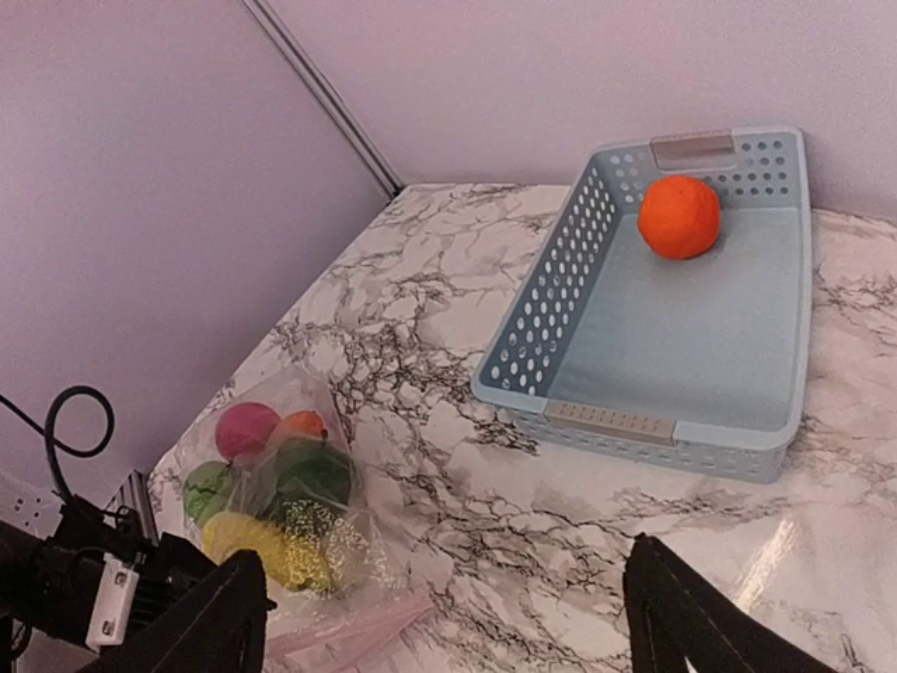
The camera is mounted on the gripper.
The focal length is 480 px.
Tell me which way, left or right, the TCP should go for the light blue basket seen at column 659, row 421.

Right

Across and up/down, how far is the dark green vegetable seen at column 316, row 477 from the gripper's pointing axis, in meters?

Left by 0.109 m and down by 0.212 m

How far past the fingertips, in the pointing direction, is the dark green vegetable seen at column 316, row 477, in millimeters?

256 mm

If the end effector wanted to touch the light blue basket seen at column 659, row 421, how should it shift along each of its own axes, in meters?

Right by 0.115 m, down by 0.055 m and forward by 0.126 m

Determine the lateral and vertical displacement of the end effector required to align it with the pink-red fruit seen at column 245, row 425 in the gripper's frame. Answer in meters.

Left by 0.205 m and down by 0.215 m

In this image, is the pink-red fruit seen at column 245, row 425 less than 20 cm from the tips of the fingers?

Nope

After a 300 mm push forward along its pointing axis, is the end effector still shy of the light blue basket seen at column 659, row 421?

Nope

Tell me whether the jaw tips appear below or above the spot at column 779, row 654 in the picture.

Above

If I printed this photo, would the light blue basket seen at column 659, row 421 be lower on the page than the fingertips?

Nope

